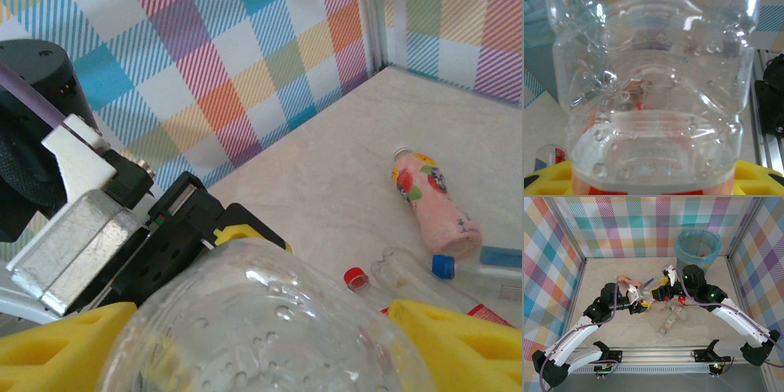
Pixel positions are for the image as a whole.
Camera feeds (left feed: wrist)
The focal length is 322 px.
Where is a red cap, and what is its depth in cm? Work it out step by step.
Pixel: (355, 278)
Edges: (350, 268), (361, 288)
Span in pixels = √((361 - 350)² + (288 - 268)²) = 23 px
Actual span ≈ 3.3 cm
Depth = focal length · actual span / span in pixels = 322 · 3.3 / 23 = 46.2 cm
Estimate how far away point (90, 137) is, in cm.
12.3
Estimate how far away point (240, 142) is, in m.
0.78
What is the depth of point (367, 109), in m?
0.71
